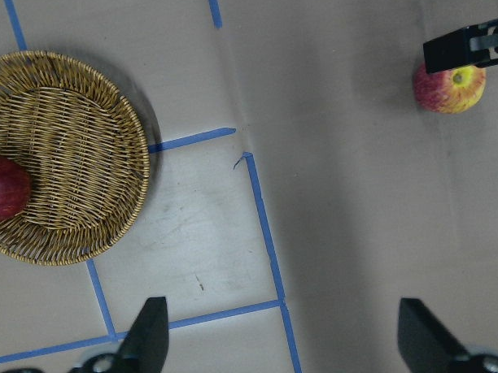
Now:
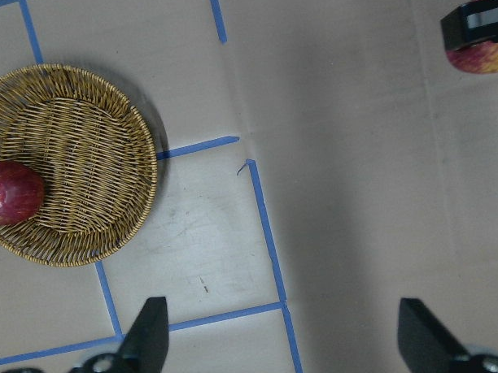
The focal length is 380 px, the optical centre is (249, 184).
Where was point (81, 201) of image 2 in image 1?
[70, 196]
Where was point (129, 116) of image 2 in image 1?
[119, 107]
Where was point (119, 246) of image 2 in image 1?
[110, 244]
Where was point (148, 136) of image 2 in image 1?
[139, 128]
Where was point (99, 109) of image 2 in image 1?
[87, 99]
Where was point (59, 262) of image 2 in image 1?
[48, 260]
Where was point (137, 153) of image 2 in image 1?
[128, 145]
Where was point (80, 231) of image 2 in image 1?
[70, 227]
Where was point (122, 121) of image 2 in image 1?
[111, 112]
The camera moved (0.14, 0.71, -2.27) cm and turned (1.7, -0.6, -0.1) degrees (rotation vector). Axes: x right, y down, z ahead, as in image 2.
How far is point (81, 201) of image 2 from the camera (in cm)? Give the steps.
In image 1: (70, 196)
Lens distortion: small
With the camera's turn undone = (70, 196) rotated by (-1.7, 0.6, 0.1) degrees = (75, 207)
Parallax in x = 75 - 81 = -6 px, too small to triangulate
Estimated depth: about 50.5 cm
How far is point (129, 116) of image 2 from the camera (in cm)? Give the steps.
In image 1: (119, 107)
Lens distortion: small
With the camera's turn undone = (119, 107) rotated by (-1.7, 0.6, 0.1) degrees = (124, 119)
Parallax in x = 124 - 129 = -5 px, too small to triangulate
Estimated depth: about 46.8 cm
